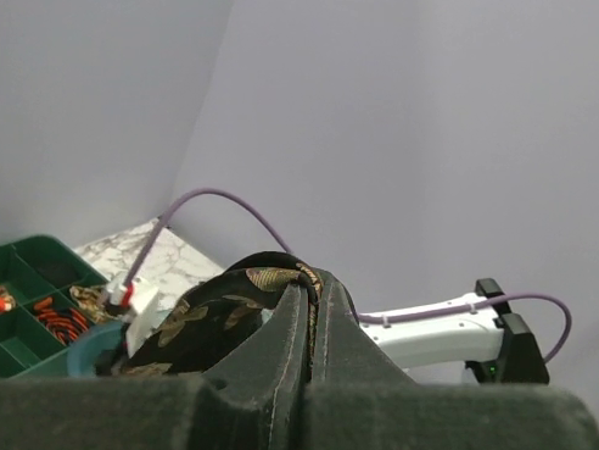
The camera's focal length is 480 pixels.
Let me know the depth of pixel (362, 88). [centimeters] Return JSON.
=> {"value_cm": 91.5}
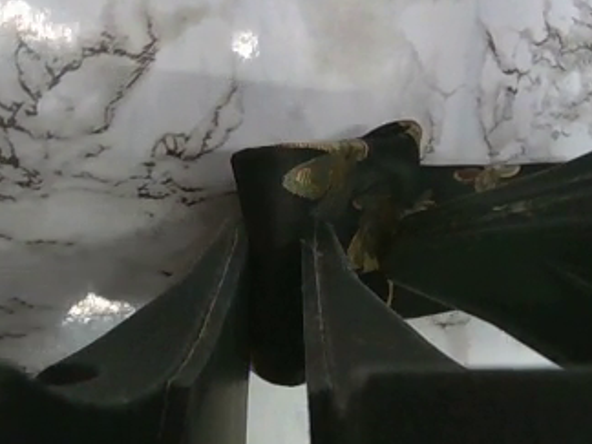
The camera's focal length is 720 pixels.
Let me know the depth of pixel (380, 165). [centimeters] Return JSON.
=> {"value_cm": 17.1}
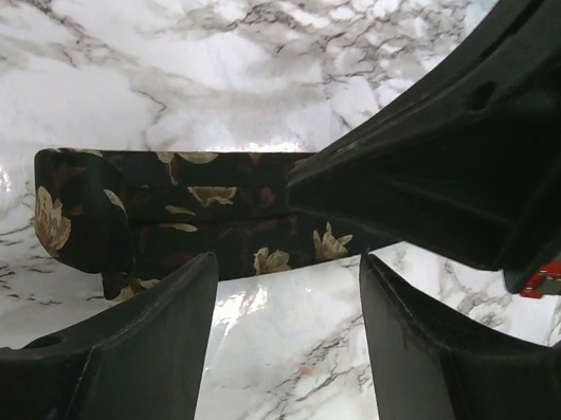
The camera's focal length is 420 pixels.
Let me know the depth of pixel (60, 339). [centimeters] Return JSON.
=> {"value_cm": 7.8}
